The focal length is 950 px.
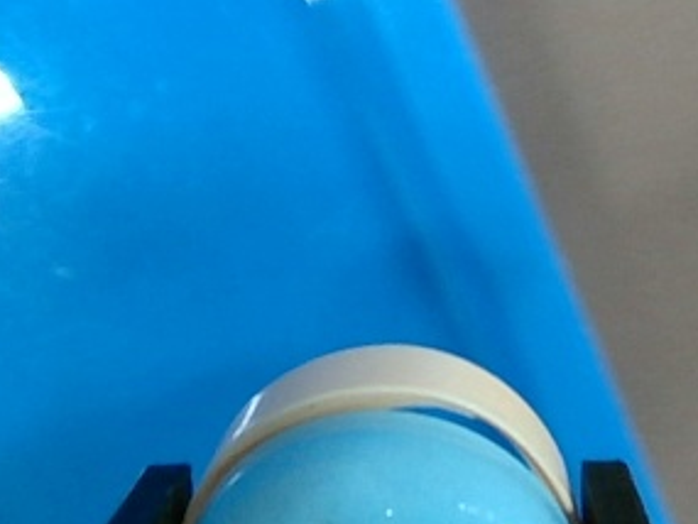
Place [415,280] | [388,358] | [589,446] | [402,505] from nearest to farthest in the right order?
1. [402,505]
2. [388,358]
3. [589,446]
4. [415,280]

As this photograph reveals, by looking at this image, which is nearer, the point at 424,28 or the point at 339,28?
the point at 424,28

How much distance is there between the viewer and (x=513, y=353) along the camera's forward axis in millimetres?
185

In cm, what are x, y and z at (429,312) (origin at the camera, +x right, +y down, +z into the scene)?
(1.8, 1.1, 20.8)

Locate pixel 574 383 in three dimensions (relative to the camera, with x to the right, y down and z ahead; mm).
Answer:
(43, 23, 182)

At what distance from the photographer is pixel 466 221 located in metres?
0.175

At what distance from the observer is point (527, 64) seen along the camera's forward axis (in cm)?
19.7

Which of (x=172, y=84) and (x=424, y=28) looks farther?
(x=172, y=84)

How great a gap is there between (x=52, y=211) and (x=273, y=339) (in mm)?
54

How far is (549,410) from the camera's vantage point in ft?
0.604

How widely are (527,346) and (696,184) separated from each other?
2.28 inches

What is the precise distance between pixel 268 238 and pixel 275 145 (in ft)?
0.067

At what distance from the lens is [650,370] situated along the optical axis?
0.706ft

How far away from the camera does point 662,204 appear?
0.670 ft

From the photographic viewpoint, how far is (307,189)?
0.667ft

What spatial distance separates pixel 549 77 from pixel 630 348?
0.213ft

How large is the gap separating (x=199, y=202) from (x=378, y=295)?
0.043 meters

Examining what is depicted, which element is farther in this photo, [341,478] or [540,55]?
[540,55]

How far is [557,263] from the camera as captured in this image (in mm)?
176

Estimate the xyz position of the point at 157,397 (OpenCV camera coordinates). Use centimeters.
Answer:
(-4.1, 2.9, 21.9)

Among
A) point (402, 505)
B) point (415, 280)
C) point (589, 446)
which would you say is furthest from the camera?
point (415, 280)

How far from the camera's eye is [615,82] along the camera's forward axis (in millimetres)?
197

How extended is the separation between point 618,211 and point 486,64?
0.044m
